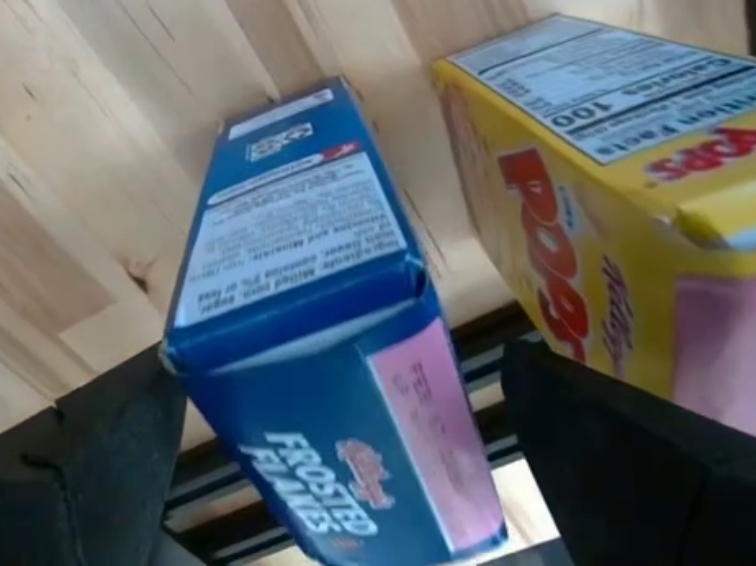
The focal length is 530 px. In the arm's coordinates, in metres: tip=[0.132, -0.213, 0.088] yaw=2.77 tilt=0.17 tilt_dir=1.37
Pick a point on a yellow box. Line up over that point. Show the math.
Yellow box: pixel (635, 172)
Where the gripper would land: (354, 362)
Gap right in the picture: about 0.041 m
Gap up in the picture: about 0.044 m
Picture right, in the arm's axes = (cos(yaw), sin(yaw)) = (cos(2.77), sin(2.77)) = (-0.932, 0.363)
Picture up, in the arm's axes = (-sin(yaw), cos(yaw)) = (-0.363, -0.932)
Move = gap right * picture right + gap up * picture up = 0.041 * (-0.932, 0.363) + 0.044 * (-0.363, -0.932) = (-0.054, -0.026) m
Target = tip + move = (0.132, -0.213) + (-0.054, -0.026) = (0.078, -0.239) m
Distance to move = sqrt((-0.054)^2 + (-0.026)^2) = 0.060 m
Lined up to begin with (within 0.02 m)? 0.060 >= 0.02, so no
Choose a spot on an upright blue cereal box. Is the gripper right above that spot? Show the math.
Upright blue cereal box: pixel (318, 331)
Where the gripper would land: (354, 362)
Gap right in the picture: about -0.010 m
Gap up in the picture: about 0.027 m
Picture right, in the arm's axes = (cos(yaw), sin(yaw)) = (cos(2.77), sin(2.77)) = (-0.932, 0.363)
Picture up, in the arm's axes = (-sin(yaw), cos(yaw)) = (-0.363, -0.932)
Move = gap right * picture right + gap up * picture up = -0.010 * (-0.932, 0.363) + 0.027 * (-0.363, -0.932) = (0.000, -0.029) m
Target = tip + move = (0.132, -0.213) + (0.000, -0.029) = (0.132, -0.242) m
Distance to move = sqrt(0.000^2 + (-0.029)^2) = 0.029 m
Lined up (within 0.02 m)? 0.029 >= 0.02, so no
